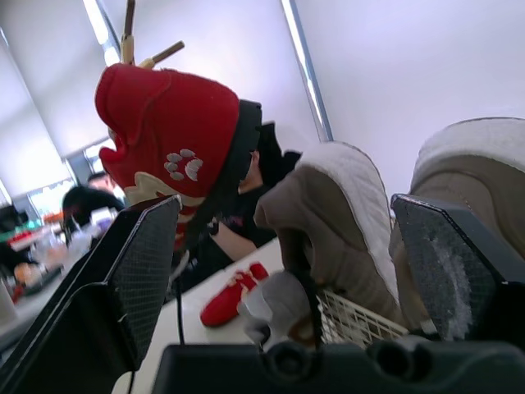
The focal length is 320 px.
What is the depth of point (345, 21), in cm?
97.9
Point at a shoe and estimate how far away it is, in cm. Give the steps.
Location: (219, 311)
Endpoints: (207, 326), (262, 265)
Span in pixels = sqrt((262 - 207)^2 + (326 - 265)^2) = 82 px
Actual span ≈ 16.2 cm
Depth = focal length * actual span / span in pixels = 320 * 16.2 / 82 = 63.2 cm
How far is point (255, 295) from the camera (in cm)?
28.9
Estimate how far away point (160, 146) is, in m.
0.178
